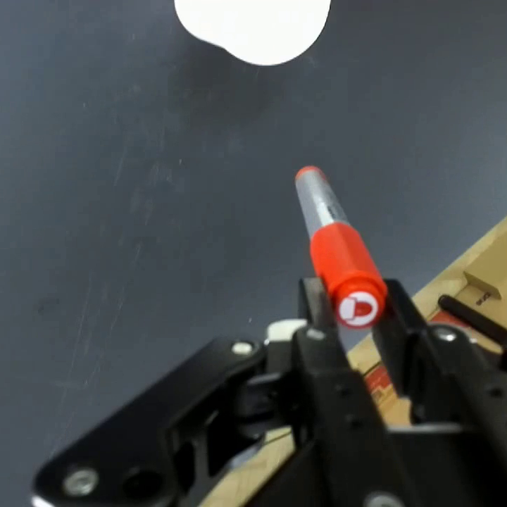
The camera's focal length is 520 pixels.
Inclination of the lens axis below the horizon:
58°
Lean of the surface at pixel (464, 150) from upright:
90°
